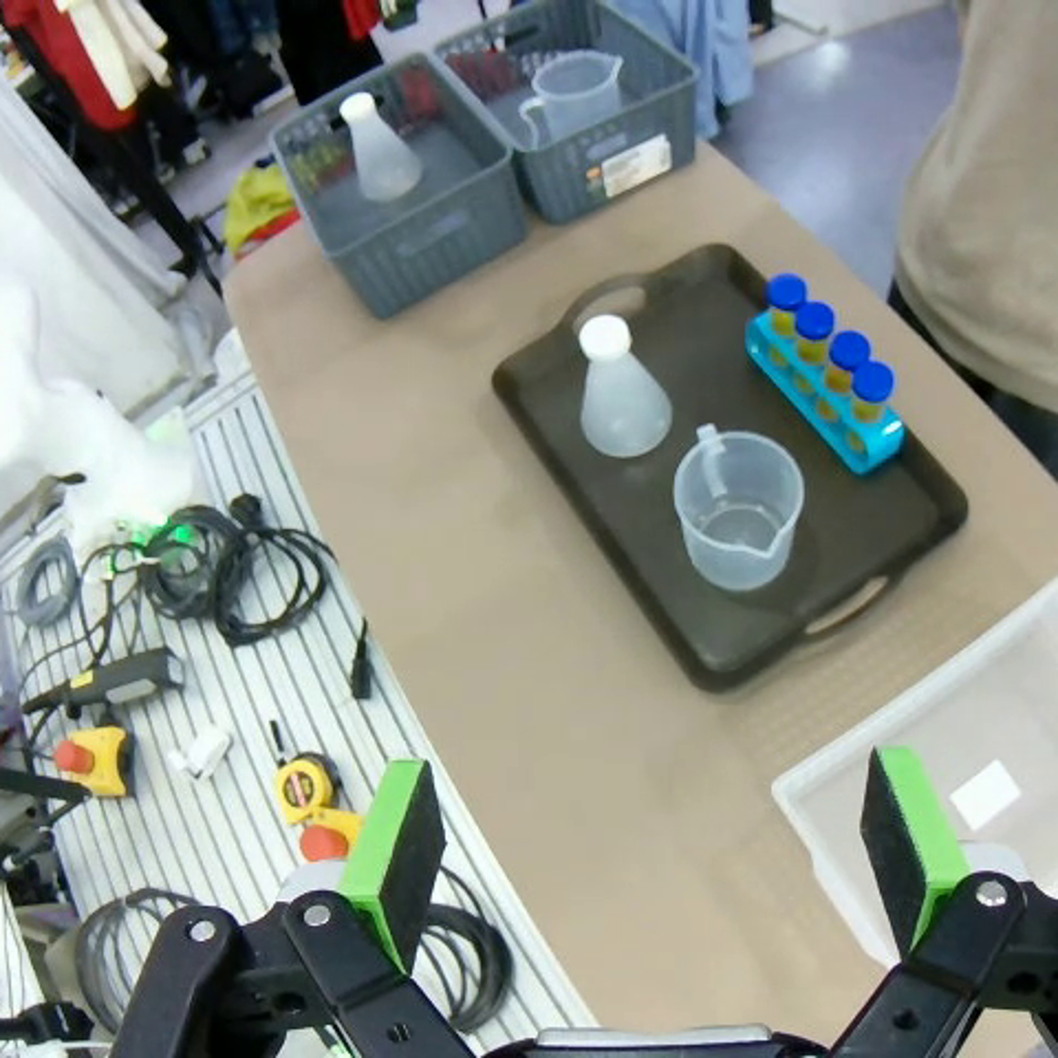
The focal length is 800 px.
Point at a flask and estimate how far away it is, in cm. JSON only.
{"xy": [620, 389], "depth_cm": 65.6}
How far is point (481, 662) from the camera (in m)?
0.682
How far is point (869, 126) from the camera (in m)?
2.115
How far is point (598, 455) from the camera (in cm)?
74.2
